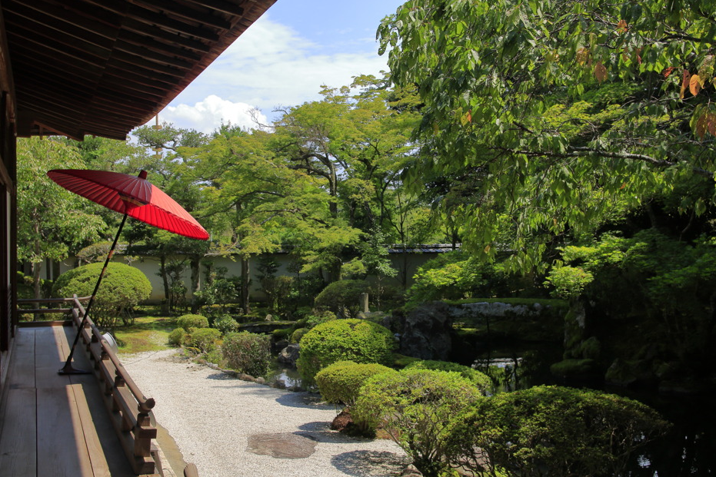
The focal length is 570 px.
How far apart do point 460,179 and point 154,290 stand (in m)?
20.4

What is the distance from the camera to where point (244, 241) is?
682 inches

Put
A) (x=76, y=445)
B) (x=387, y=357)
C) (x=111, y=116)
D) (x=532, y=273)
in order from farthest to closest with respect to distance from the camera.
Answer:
(x=532, y=273), (x=387, y=357), (x=111, y=116), (x=76, y=445)

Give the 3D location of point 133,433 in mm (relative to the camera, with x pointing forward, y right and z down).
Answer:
(3589, -1406, 1224)

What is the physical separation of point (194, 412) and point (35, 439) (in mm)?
5707

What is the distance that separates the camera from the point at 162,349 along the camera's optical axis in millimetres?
15507

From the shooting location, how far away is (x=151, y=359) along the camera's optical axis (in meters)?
14.1

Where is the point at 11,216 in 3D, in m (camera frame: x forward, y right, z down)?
(6.45, -3.86, -0.24)

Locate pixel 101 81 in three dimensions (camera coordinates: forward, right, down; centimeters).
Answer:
(466, -206, -127)

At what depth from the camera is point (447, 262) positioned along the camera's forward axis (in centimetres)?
1537

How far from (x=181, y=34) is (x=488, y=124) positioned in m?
2.38

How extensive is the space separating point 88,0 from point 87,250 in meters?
16.7

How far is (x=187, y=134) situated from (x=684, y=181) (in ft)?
70.8

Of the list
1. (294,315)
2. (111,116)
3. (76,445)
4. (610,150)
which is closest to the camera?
(76,445)

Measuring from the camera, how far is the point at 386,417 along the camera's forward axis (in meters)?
6.92

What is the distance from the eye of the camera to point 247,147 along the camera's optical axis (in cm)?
1752

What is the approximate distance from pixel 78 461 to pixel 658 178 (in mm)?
5126

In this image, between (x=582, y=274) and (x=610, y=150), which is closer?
(x=610, y=150)

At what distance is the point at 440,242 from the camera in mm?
24362

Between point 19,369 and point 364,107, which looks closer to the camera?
point 19,369

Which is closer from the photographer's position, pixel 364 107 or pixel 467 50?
pixel 467 50

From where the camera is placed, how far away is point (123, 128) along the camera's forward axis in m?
6.69

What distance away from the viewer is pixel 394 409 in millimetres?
6839
